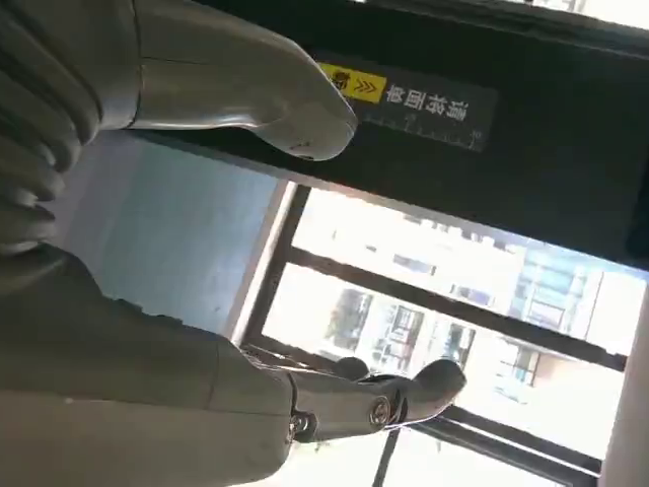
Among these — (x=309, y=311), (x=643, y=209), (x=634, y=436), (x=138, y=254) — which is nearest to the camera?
(x=643, y=209)

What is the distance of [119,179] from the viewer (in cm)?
40.8

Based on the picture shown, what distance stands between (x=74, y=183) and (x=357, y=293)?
2.244m

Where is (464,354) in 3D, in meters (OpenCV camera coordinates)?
(0.769, 0.606, 2.344)

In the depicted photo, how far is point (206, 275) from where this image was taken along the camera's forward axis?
0.640 metres

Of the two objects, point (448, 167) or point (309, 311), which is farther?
point (309, 311)

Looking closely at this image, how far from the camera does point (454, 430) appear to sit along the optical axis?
7.348ft

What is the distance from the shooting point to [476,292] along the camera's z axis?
2.402 meters

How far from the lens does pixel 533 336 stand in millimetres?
2274

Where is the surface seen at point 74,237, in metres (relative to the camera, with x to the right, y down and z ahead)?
(-0.208, -0.005, 0.380)

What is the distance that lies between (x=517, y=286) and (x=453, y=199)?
2295 mm

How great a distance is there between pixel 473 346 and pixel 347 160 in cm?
226.3

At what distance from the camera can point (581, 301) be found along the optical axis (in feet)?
7.420

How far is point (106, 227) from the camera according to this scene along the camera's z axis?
0.414m

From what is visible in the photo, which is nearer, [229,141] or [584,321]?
[229,141]

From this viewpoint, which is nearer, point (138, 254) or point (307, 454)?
point (138, 254)

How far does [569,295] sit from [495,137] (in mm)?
2350

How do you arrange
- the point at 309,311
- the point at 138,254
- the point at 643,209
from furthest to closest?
the point at 309,311
the point at 138,254
the point at 643,209

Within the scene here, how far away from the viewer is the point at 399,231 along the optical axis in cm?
257.8

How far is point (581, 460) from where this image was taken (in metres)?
2.076

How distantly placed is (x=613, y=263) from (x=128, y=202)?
415 millimetres

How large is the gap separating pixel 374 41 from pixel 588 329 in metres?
2.408

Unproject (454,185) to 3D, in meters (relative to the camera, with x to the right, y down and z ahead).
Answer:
(0.092, -0.041, 0.302)
